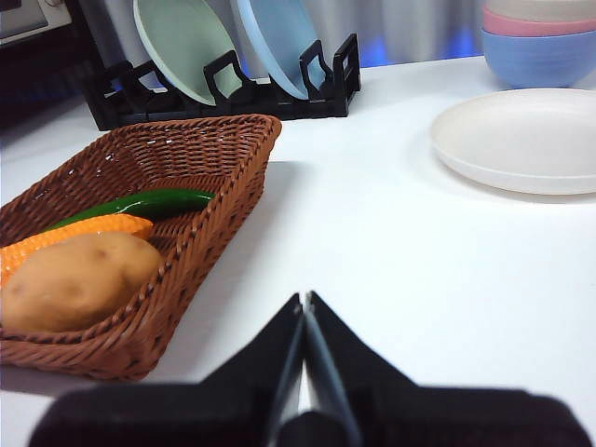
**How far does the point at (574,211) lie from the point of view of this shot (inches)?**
roughly 12.3 inches

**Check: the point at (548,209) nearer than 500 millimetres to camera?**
yep

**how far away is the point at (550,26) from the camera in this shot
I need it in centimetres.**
roughly 43.6 centimetres

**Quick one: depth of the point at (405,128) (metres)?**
roughly 0.496 metres

